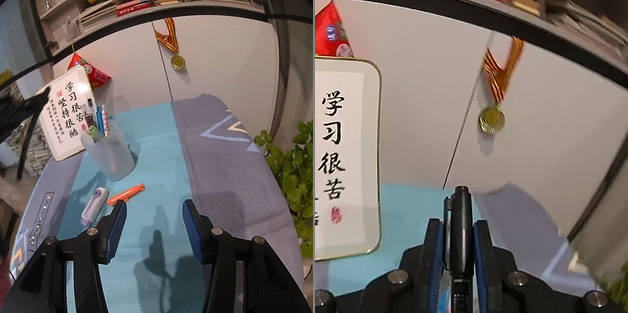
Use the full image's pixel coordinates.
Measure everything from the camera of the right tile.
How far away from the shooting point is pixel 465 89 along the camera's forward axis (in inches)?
22.36

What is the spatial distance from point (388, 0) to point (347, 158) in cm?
37.1

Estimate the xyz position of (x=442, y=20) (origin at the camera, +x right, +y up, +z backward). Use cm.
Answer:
(-5.7, 28.2, -48.1)

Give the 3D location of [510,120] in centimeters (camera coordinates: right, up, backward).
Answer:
(9.6, 8.8, -63.2)

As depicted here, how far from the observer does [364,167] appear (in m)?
0.289

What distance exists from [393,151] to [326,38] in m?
0.314

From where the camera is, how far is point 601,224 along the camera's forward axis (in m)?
0.885

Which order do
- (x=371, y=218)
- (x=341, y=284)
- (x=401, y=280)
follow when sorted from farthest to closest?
(x=371, y=218) > (x=341, y=284) > (x=401, y=280)

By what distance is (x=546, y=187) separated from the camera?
0.772m

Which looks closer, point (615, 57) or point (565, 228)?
point (615, 57)

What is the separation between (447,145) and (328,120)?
385mm

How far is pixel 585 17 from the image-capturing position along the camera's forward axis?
652 millimetres

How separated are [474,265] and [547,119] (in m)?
0.605

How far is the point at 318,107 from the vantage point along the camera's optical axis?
24.8 centimetres

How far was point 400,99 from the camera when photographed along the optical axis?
542 millimetres

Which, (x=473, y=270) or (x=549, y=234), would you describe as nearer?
(x=473, y=270)

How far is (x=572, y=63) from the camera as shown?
0.591 metres

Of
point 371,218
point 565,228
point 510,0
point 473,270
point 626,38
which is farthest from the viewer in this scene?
point 565,228

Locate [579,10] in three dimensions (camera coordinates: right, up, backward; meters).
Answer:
(0.325, 0.433, -0.630)

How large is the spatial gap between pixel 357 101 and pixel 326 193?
11.3cm

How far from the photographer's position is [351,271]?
0.269 m

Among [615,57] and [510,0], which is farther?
[615,57]

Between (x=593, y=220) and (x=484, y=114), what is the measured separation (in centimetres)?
65.5
